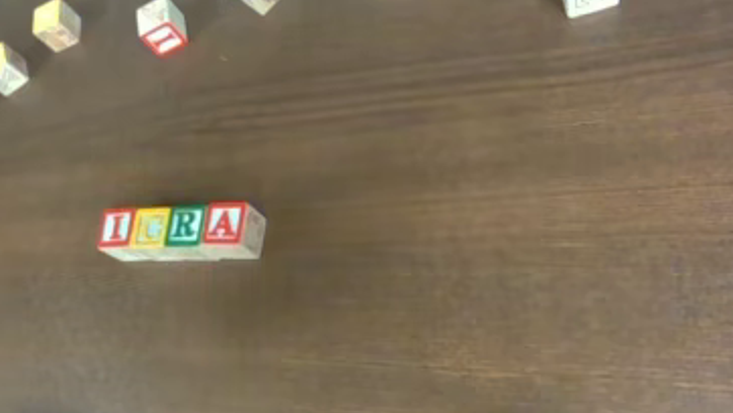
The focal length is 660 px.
Depth of the surface at (667, 304) from the viewer? (in centimetres)
=> 36.2
How far from the camera would you say the surface at (505, 369) is? (in centimetres)
=> 37.2
is the surface at (262, 17) nearer to camera compared to the surface at (624, 347)
=> No
Depth check: which is nearer the camera, the surface at (39, 258) or the surface at (701, 268)?
=> surface at (701, 268)
Please report the distance between the lens and the surface at (231, 77). (in centimetres)
=> 52.0
